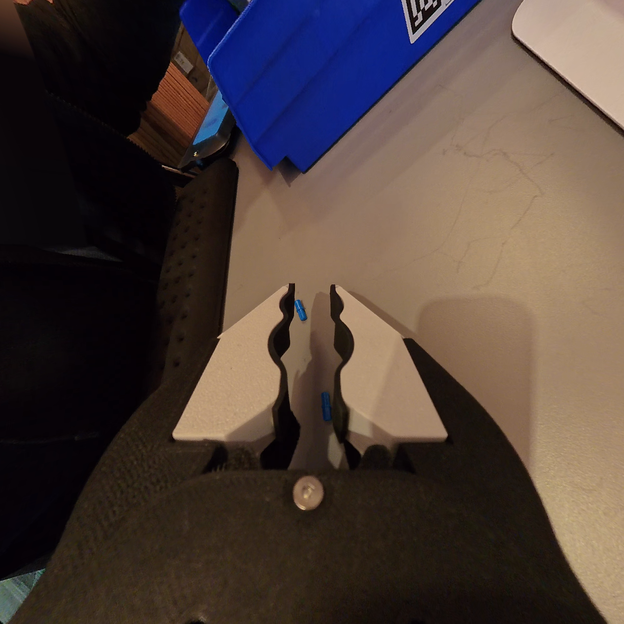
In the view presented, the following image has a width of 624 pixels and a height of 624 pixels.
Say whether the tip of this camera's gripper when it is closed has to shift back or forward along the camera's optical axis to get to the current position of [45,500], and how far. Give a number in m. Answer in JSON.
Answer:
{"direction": "forward", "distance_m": 0.041}

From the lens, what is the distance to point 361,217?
0.189 metres

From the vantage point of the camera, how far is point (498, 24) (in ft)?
0.572

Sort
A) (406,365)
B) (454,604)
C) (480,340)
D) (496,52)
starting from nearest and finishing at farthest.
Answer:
(454,604) → (406,365) → (480,340) → (496,52)

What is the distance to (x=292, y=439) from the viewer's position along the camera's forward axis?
6.44 inches

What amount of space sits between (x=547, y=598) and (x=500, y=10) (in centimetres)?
29.6

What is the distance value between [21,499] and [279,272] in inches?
9.48

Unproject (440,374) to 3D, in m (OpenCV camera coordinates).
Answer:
(0.039, 0.019, 0.080)

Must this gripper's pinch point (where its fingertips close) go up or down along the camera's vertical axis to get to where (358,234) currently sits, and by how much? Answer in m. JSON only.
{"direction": "up", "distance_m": 0.040}

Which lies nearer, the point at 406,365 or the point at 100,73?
the point at 406,365

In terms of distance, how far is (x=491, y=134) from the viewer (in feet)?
0.506

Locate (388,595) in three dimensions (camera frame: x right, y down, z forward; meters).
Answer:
(0.011, 0.042, 0.038)

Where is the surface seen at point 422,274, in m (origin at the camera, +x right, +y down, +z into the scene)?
(0.064, -0.021, 0.151)

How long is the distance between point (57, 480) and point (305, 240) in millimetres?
263

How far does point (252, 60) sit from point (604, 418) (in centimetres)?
25.1

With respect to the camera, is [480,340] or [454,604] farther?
[480,340]

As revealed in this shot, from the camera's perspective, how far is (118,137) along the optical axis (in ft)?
0.901

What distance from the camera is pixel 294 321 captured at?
0.633 ft

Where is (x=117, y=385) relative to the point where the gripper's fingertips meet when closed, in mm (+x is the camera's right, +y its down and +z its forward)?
(-173, 80, 80)

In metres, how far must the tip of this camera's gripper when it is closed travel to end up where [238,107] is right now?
0.138

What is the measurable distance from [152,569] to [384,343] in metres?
0.077

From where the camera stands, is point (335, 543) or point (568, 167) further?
point (568, 167)

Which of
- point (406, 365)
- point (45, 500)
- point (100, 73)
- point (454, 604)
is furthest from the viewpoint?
point (100, 73)

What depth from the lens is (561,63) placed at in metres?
0.140

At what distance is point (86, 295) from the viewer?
22.4 centimetres

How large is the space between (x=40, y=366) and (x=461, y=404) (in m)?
0.263

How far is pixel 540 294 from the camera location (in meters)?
0.118
